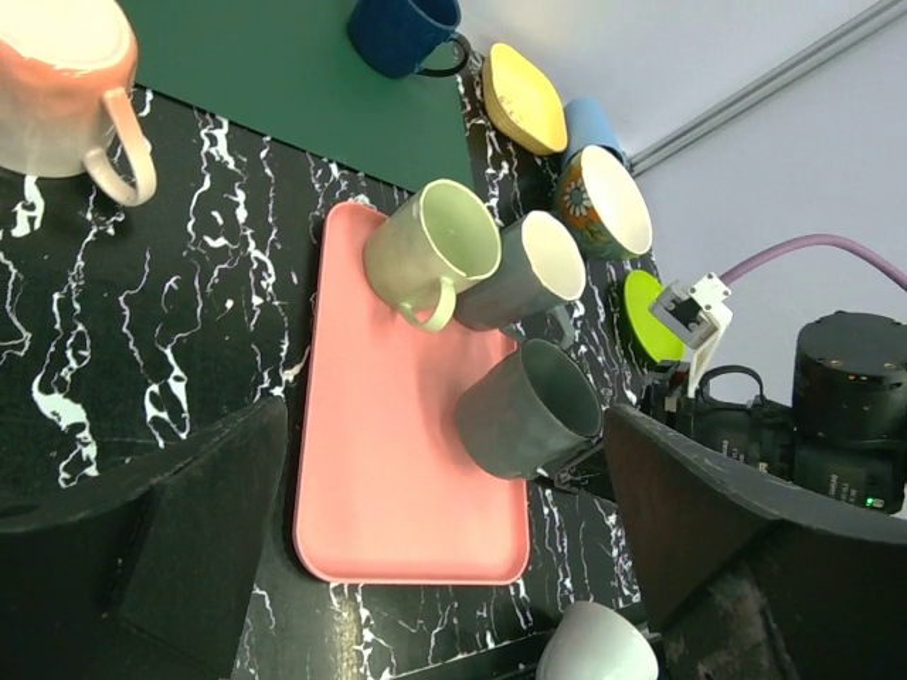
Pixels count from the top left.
**Question:** What is the current distance between the fingertips and the dark grey mug @ (530, 414)? Roughly is fine. Say it as you would aloud.
**Answer:** Twenty-five centimetres

**Question:** In gripper-forward terms, how far away is the handle @ (115, 99) from the tips? Roughly is fine. Say it as you would aloud.
**Answer:** Twenty-one centimetres

**Question:** gripper to the salmon-pink mug @ (67, 53): go left or go right?
**Answer:** Left

**Question:** Operator check: the handle @ (115, 99) left or right of TCP?
**Answer:** Left

**Question:** Along the gripper's pointing direction, how far is the fingertip plane from the salmon-pink mug @ (67, 53)? Roughly is fine. Say it as you would aloud.
**Answer:** Twenty-one centimetres

